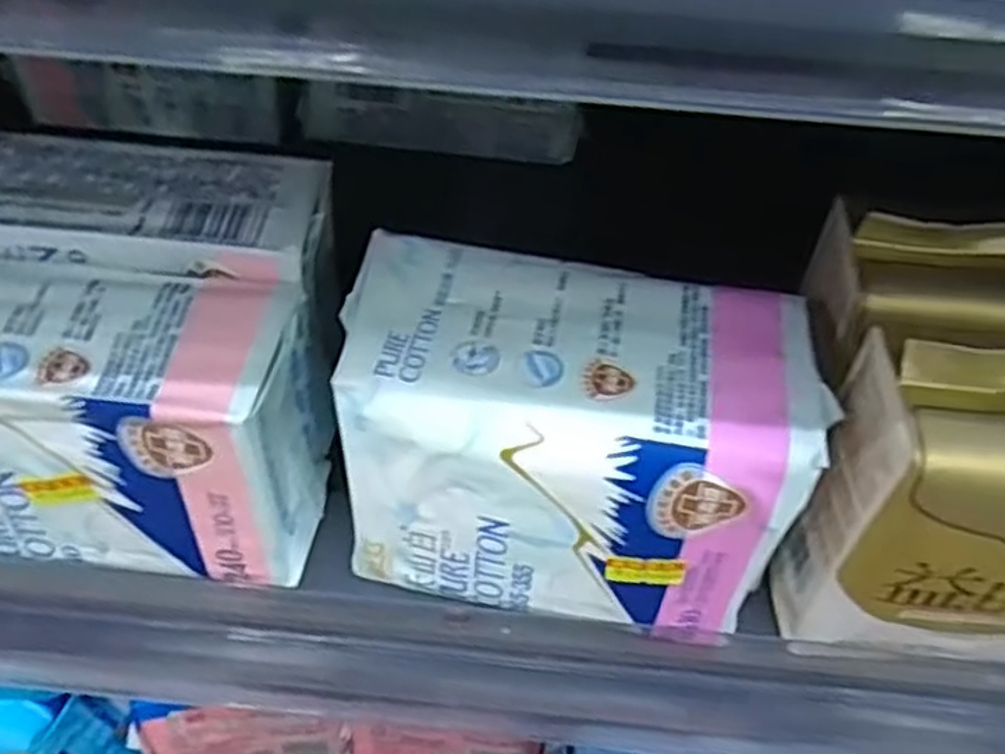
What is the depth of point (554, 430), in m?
0.23
